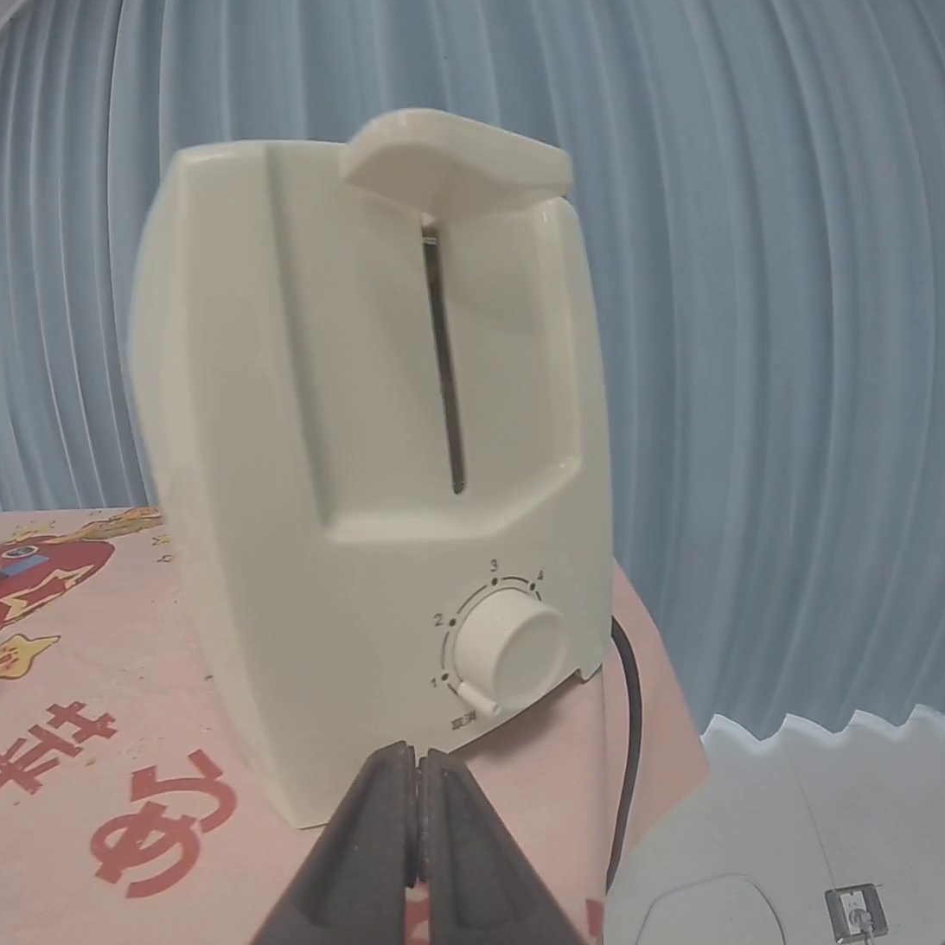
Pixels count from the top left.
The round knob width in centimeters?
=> Around 3.3 cm.
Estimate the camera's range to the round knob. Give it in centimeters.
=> Around 10.4 cm.
